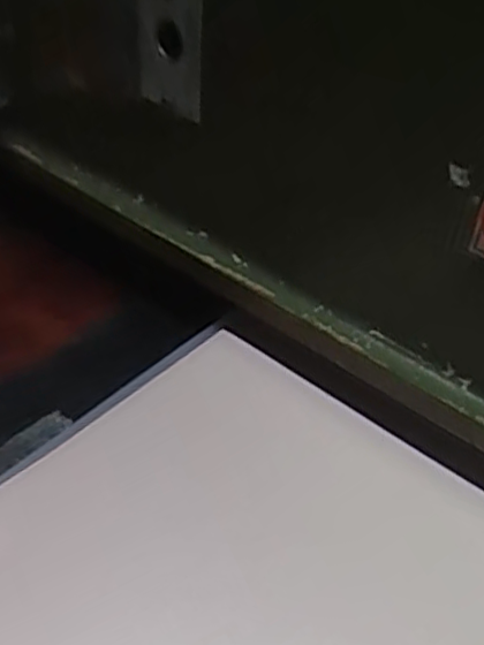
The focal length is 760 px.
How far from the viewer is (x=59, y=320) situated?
671 millimetres

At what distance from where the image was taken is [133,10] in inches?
22.71

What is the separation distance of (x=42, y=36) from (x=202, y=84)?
0.182 m

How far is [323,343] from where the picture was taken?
1.757 feet

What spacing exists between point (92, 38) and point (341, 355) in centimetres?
33.3

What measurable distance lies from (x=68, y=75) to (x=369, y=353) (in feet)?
1.229

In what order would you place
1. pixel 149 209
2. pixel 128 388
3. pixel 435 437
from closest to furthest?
pixel 435 437, pixel 128 388, pixel 149 209

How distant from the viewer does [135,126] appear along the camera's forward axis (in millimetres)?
598

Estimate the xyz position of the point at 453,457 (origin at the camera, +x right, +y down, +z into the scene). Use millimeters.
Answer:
(145, 93, 512)

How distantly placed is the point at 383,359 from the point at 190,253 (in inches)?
7.31

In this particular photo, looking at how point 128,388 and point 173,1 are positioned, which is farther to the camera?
point 128,388

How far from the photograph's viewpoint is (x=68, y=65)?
67.3 centimetres

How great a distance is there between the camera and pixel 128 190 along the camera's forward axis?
64.6 centimetres

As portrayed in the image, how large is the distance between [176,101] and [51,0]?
151 mm

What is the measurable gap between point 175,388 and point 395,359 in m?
0.172

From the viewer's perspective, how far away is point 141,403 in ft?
1.849

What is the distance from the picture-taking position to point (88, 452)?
1.733 feet

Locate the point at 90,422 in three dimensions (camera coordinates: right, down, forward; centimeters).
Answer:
(-11.2, 7.4, 55.2)

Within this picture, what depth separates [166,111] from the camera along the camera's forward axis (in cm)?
57.0

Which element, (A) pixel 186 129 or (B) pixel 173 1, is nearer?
(B) pixel 173 1

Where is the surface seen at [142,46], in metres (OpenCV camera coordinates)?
(-0.074, -0.201, 0.581)

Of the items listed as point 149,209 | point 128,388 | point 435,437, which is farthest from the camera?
point 149,209

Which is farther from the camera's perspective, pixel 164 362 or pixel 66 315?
pixel 66 315
